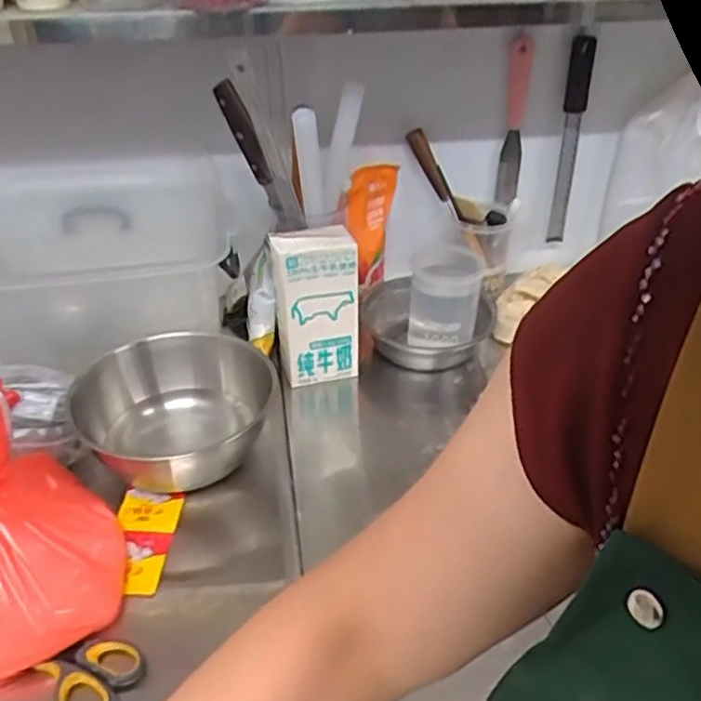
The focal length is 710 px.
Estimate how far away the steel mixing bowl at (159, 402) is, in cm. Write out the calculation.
Edge pixels: (68, 393), (272, 393)
Actual size ≈ 22.8 cm
Size in the image = 272 - 68 = 204 px
Distance from the camera = focal length · actual size / size in the image = 710 · 22.8 / 204 = 79.4 cm
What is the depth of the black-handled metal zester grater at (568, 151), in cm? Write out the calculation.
Edge pixels: (585, 34), (551, 242)
Actual size ≈ 30.0 cm
Size in the image = √((585 - 551)² + (242 - 34)²) = 211 px
Distance from the camera = focal length · actual size / size in the image = 710 · 30.0 / 211 = 100.9 cm
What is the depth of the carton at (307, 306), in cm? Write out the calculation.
Edge pixels: (310, 229), (327, 382)
Actual size ≈ 19.2 cm
Size in the image = √((327 - 310)² + (382 - 229)²) = 154 px
Distance from the camera = focal length · actual size / size in the image = 710 · 19.2 / 154 = 88.5 cm
